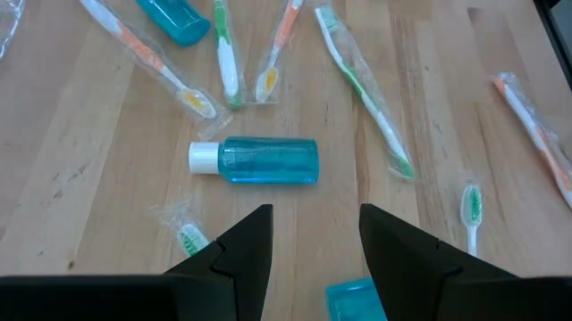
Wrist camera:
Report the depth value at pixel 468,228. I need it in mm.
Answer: 217 millimeters.
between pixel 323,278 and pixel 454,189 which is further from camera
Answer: Pixel 454,189.
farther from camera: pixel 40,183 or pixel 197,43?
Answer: Pixel 197,43.
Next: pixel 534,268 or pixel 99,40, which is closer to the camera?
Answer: Pixel 534,268.
